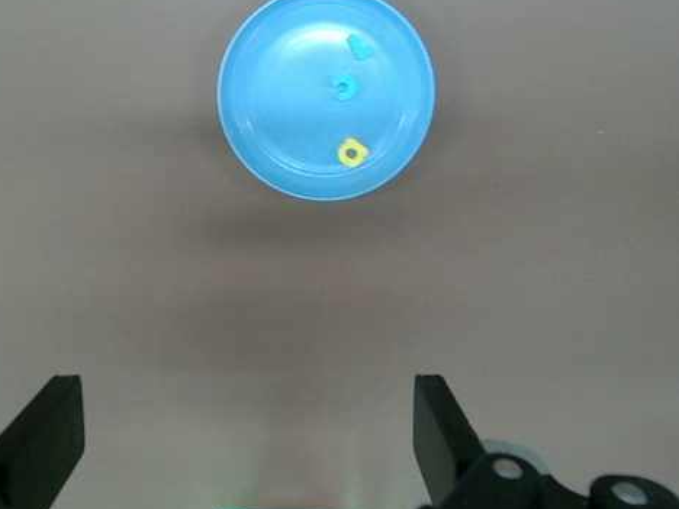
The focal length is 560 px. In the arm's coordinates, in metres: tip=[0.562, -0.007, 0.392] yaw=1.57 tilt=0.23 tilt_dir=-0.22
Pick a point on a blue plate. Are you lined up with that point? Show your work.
Blue plate: at (282, 119)
Going straight down, the gripper lands at: (295, 114)
Gap right in the image ≈ -0.013 m
Gap up in the image ≈ -0.005 m
Image right, in the arm's axes = (cos(yaw), sin(yaw)) = (cos(1.57), sin(1.57)) = (0.001, 1.000)
Image up, in the arm's axes = (-sin(yaw), cos(yaw)) = (-1.000, 0.001)
Move = gap right × image right + gap up × image up = -0.013 × (0.001, 1.000) + (-0.005) × (-1.000, 0.001) = (0.005, -0.013) m
Target = tip + move = (0.562, -0.007) + (0.005, -0.013) = (0.567, -0.020) m
Distance to move = √(0.005² + (-0.013)²) = 0.014 m
Lined up (within 0.02 m)? 0.014 < 0.02, so yes
